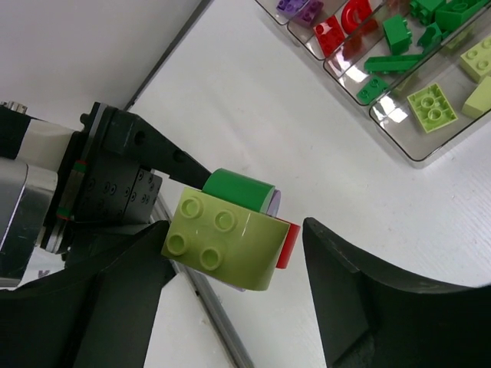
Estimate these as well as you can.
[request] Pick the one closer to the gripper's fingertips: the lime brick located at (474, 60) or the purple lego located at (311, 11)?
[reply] the lime brick
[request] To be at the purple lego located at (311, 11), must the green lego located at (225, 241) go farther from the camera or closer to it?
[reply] farther
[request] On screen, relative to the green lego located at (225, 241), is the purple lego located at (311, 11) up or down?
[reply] up
